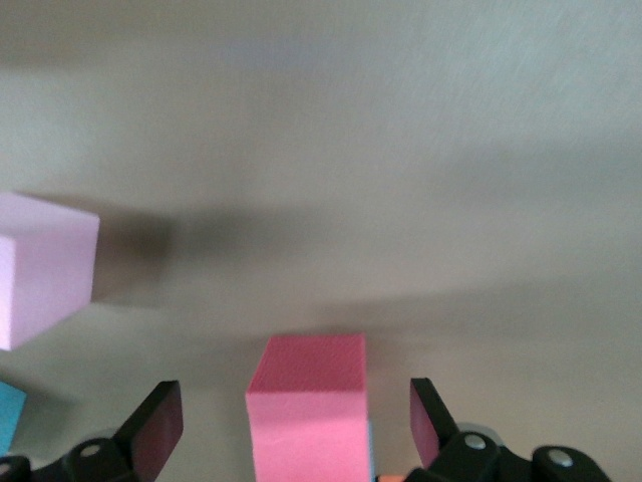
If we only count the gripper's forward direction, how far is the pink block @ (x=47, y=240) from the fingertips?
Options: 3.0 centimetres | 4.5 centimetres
4.5 centimetres
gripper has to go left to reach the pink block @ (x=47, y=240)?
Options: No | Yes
Yes
